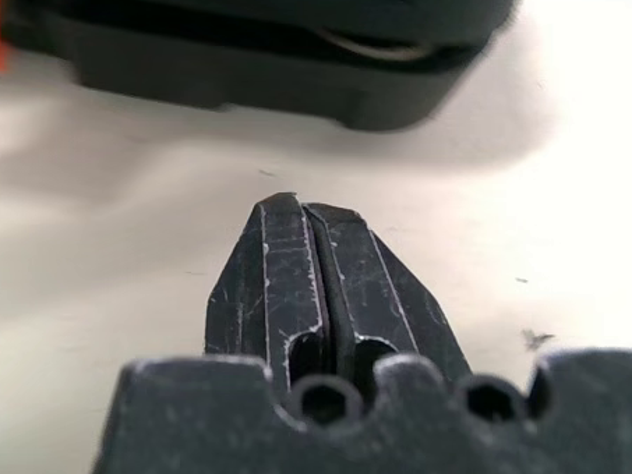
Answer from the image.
- Relative to the camera, is the point at (x=327, y=318) farther off than the point at (x=60, y=197)? Yes or no?
- no
- how far away is the point at (x=60, y=197) from the point at (x=205, y=195)
Reply in plain English.
- They're about 1.3 inches apart.
- Estimate the camera's range to the point at (x=42, y=230). Reply in plain English.
- Looks like 4.5 inches.
- Need depth of the point at (x=469, y=375) from the camera. Reply in plain English.
- About 2.5 inches from the camera.
- Range to the point at (x=83, y=81)? Reply in plain English.
- Depth: 4.8 inches.
